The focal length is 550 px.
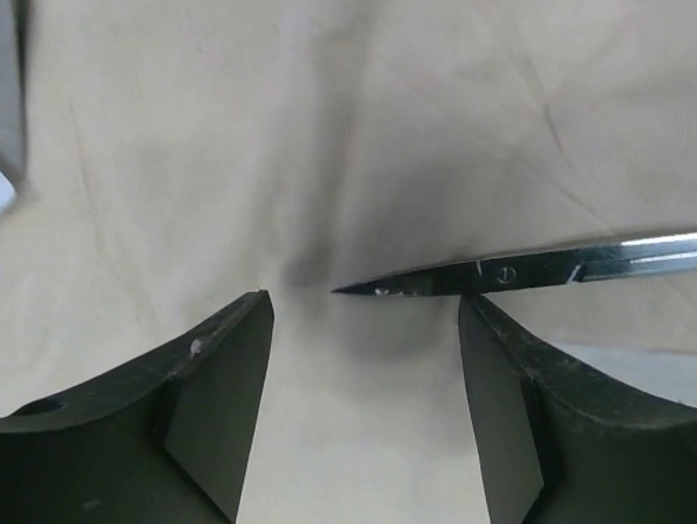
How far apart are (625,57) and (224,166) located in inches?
4.05

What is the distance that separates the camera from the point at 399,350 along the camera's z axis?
0.539ft

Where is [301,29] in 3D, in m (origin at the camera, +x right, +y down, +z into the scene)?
(-0.011, -0.055, 0.127)

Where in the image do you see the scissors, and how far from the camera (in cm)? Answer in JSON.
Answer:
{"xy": [603, 267], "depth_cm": 13.2}

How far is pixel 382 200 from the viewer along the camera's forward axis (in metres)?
0.14

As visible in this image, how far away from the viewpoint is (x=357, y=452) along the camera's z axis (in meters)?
0.19

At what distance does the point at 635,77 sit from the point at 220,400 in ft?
0.36

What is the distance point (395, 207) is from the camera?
0.14m

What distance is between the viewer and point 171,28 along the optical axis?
136 mm

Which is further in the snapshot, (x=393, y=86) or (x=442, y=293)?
(x=442, y=293)

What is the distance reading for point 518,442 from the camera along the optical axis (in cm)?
8.6

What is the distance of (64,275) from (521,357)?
0.16m

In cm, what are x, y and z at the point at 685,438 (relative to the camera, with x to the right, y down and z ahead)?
(2.6, 1.4, 4.1)

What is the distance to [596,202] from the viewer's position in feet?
0.41

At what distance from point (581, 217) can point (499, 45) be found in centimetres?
4.6

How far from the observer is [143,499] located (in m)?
0.08

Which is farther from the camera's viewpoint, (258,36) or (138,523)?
(258,36)

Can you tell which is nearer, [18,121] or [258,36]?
[258,36]
